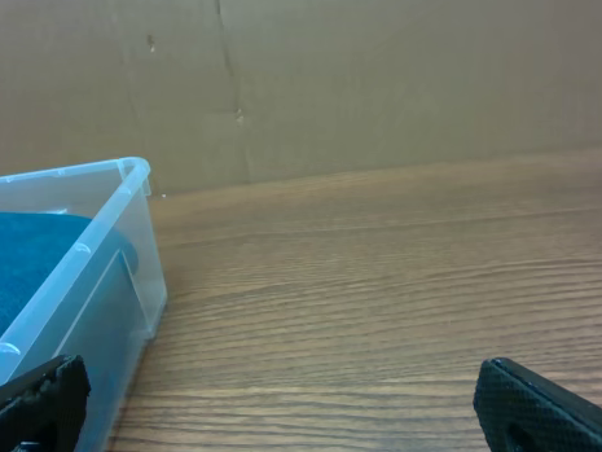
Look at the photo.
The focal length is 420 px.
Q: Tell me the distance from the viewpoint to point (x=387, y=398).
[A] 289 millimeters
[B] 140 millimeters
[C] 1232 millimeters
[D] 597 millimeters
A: A
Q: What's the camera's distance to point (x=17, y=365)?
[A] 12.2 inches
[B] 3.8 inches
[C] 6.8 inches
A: C
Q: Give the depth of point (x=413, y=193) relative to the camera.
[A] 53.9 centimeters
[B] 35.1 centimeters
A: A
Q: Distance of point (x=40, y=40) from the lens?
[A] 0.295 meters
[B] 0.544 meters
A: B
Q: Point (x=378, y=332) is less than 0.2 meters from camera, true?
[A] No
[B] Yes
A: A
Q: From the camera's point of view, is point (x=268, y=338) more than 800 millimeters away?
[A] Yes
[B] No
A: B
